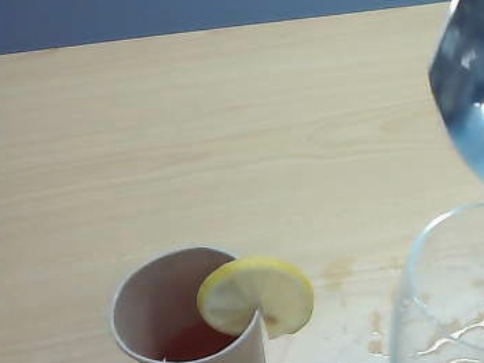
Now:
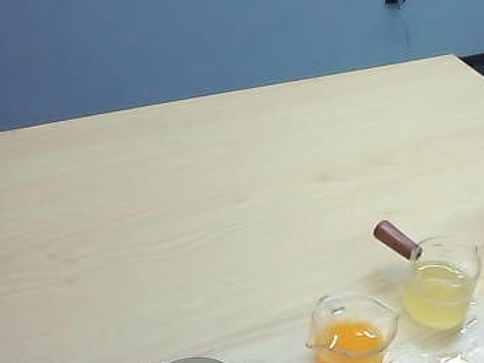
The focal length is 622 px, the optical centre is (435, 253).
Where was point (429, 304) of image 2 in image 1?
out of view
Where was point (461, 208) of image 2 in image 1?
out of view
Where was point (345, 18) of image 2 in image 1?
out of view
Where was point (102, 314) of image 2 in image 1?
[481, 180]
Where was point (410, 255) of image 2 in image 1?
out of view
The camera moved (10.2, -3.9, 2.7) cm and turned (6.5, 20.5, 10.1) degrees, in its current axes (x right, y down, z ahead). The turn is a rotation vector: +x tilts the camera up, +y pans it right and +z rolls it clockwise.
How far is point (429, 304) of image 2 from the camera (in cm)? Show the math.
Same point in image 1: out of view, so can't triangulate
Depth ≈ 52.3 cm
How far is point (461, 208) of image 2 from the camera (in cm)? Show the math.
Same point in image 1: out of view, so can't triangulate
Depth ≈ 67.1 cm
